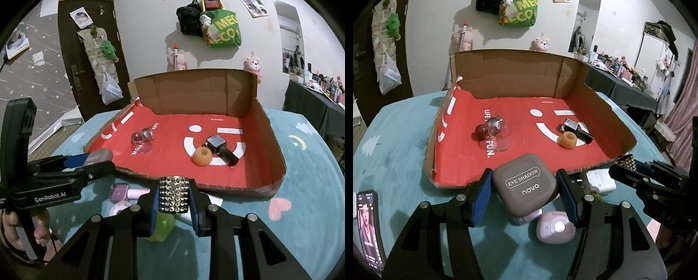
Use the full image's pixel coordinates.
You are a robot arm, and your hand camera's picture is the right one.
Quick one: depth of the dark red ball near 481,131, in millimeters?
roughly 226 millimeters
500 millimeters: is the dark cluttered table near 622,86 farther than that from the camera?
yes
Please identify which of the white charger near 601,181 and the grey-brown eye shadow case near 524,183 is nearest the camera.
the grey-brown eye shadow case
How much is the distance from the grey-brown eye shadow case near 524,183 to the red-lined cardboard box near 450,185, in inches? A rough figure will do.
roughly 4 inches
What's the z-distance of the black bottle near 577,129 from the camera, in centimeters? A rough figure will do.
roughly 27 centimeters
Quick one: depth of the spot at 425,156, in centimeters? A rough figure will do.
roughly 12 centimeters
